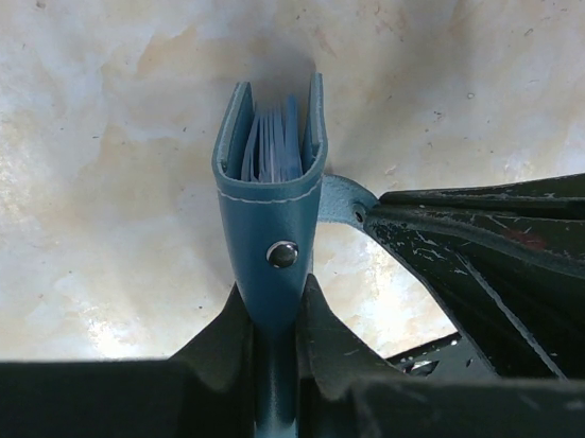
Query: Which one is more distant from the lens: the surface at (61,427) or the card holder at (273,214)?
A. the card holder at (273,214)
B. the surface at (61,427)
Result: A.
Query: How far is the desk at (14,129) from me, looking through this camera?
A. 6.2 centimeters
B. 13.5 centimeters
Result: B.
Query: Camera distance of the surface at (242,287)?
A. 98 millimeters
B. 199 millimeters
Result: A.
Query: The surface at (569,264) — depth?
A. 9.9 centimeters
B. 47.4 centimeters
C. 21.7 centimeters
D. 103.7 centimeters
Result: A.
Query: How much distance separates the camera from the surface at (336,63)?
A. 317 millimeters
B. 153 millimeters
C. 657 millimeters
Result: B.
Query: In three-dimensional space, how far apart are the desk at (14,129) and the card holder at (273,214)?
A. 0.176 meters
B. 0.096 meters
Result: B.
